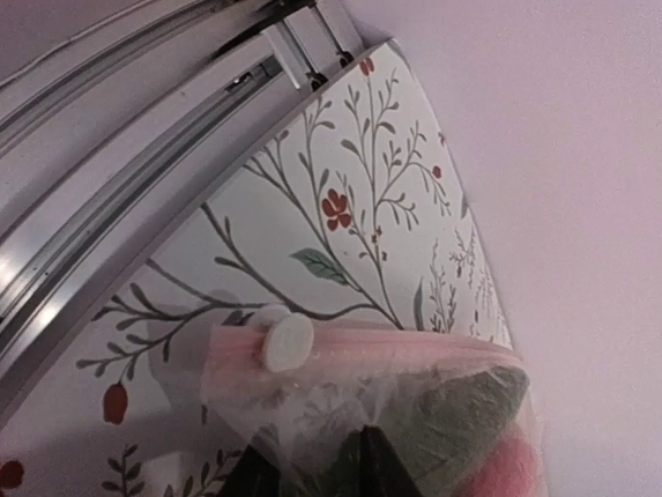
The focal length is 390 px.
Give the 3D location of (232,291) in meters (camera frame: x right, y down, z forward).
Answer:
(-0.027, 0.012, 0.106)

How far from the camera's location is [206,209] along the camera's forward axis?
0.100 meters

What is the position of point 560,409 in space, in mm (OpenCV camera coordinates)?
(268, 187, 380)

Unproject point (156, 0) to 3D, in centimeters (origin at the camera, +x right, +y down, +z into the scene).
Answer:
(-7.0, -10.0, 12.6)

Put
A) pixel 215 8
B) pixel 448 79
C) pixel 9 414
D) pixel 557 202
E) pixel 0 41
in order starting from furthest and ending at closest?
pixel 557 202, pixel 448 79, pixel 215 8, pixel 0 41, pixel 9 414

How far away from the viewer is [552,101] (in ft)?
0.567

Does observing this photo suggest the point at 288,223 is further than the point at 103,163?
Yes

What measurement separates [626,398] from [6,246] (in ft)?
1.587

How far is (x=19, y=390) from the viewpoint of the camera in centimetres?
6.4

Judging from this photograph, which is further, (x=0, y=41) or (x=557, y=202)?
(x=557, y=202)

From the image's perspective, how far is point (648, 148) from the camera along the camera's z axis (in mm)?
159

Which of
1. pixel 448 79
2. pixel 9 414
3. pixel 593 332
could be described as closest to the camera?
pixel 9 414

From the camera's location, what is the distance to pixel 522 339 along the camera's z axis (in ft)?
1.060

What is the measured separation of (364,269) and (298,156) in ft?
0.171

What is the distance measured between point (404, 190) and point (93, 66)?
5.61 inches

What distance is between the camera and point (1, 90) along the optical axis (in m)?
0.085

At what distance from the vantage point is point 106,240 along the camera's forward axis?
92 millimetres

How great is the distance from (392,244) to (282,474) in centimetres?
11.0

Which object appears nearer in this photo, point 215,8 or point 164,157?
point 164,157

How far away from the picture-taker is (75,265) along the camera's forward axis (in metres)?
0.086

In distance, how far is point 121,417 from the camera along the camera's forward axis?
7.8 cm

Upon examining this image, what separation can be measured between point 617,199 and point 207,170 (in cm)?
22.1

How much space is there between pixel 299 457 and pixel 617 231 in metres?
0.230
